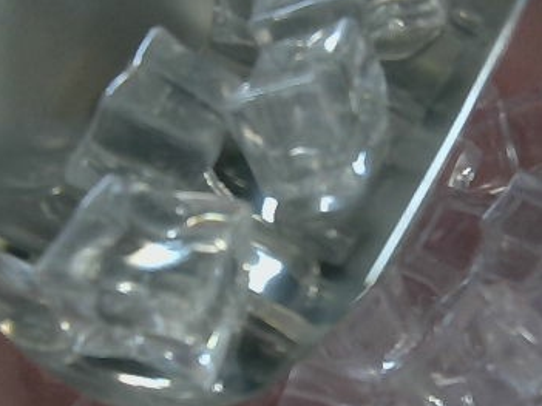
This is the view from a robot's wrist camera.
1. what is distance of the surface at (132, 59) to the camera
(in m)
approximately 0.161 m
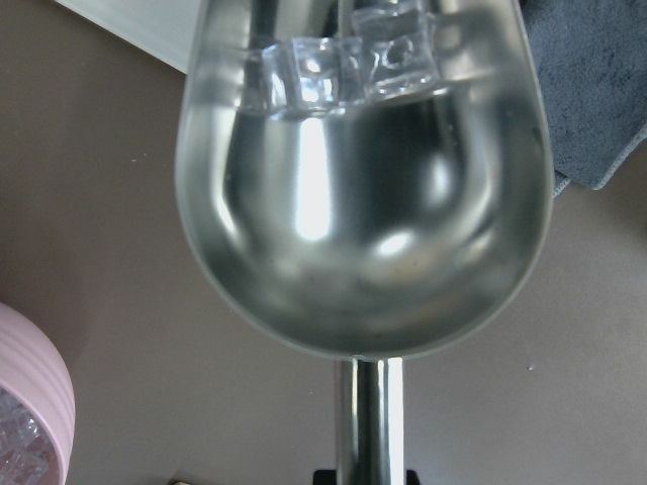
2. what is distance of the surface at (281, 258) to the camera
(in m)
approximately 0.121 m
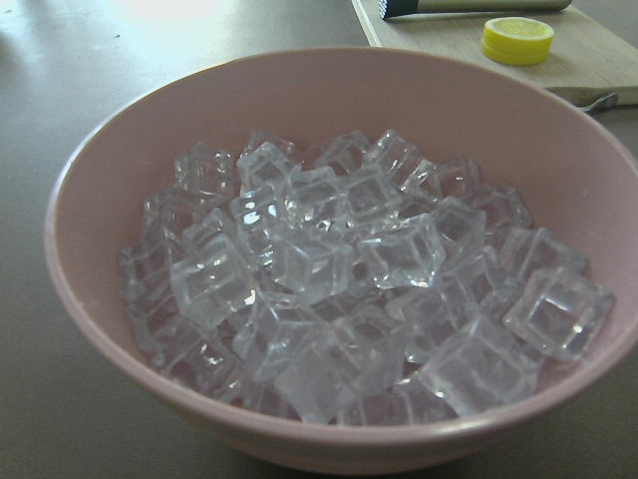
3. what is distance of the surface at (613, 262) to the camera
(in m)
approximately 0.159 m
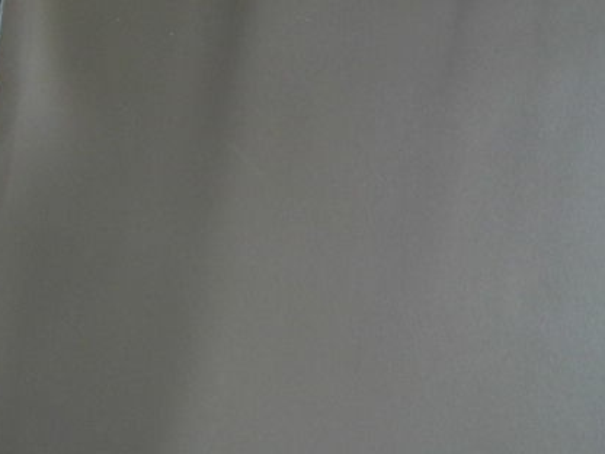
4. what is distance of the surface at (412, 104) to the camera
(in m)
approximately 0.341 m
